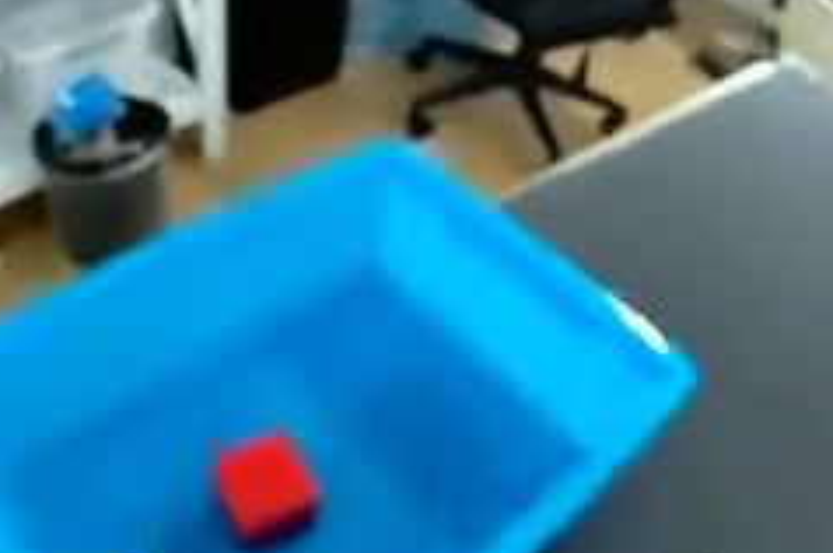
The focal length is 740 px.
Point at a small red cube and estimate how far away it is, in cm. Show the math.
Pixel: (267, 491)
Edge pixels: (246, 441), (286, 535)
Span in the image = sqrt((286 - 246)^2 + (535 - 441)^2) = 102 px
Physical span: about 3.6 cm
Depth = focal length * physical span / span in the image = 740 * 3.6 / 102 = 26.1 cm
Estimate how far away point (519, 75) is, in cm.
165.4
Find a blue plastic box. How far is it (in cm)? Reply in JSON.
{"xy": [463, 386], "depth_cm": 32.5}
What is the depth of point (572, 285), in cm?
27.8
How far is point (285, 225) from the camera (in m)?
0.298
